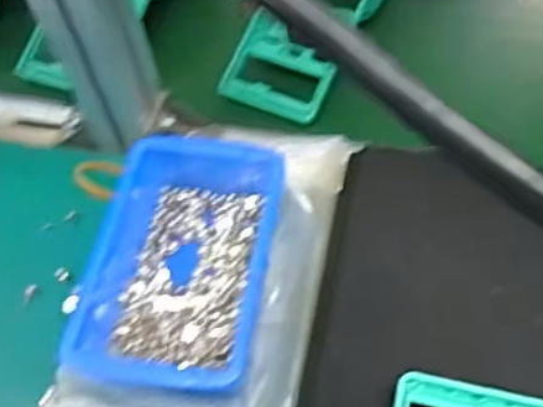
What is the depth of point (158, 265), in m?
0.393
